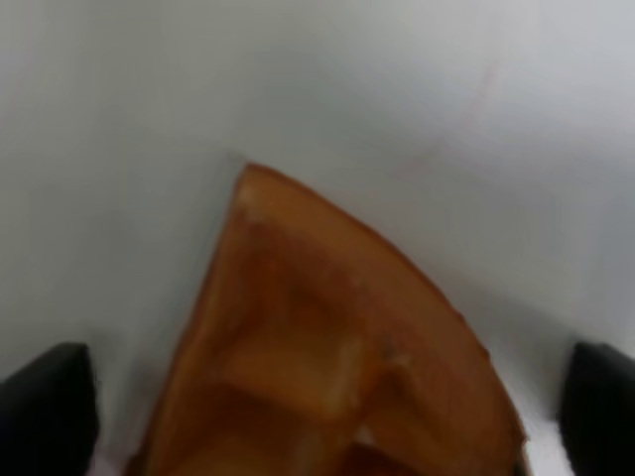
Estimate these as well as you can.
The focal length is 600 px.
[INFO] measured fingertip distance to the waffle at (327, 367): 2.3 centimetres.
